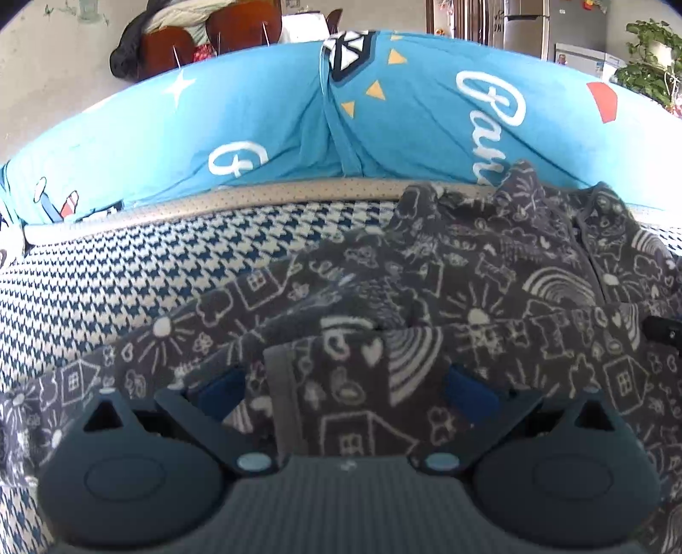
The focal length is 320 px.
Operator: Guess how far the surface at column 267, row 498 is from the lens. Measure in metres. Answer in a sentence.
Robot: Seen from the camera, the surface at column 267, row 498 lies at a depth of 0.049 m.
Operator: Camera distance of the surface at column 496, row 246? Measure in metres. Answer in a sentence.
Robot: From the viewpoint of this photo, the surface at column 496, row 246 is 0.224 m away.
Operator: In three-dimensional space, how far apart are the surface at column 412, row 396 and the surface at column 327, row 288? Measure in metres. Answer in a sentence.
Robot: The distance separating the surface at column 412, row 396 and the surface at column 327, row 288 is roughly 0.083 m.
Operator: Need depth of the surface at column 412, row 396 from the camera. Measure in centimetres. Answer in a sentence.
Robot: The estimated depth of the surface at column 412, row 396 from the camera is 14.6 cm.
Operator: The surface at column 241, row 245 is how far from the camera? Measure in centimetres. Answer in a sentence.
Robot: The estimated depth of the surface at column 241, row 245 from the camera is 27.3 cm.
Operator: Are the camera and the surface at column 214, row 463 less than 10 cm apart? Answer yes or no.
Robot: Yes.
